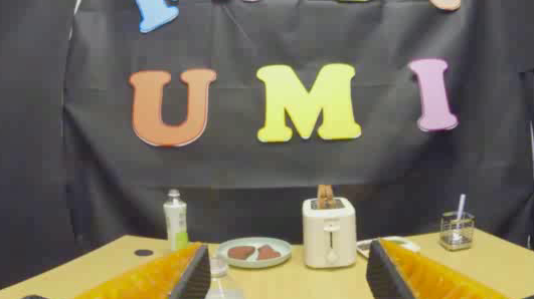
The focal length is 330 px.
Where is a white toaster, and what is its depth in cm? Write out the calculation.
Location: (329, 233)
Endpoints: (302, 233), (355, 231)
Size in the image = sqrt((355 - 302)^2 + (233 - 231)^2) = 53 px
Physical size: about 12.0 cm
Depth = focal length * physical size / size in the image = 330 * 12.0 / 53 = 74.7 cm
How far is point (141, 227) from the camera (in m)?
0.92
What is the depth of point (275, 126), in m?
1.05
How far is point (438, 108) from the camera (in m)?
1.08
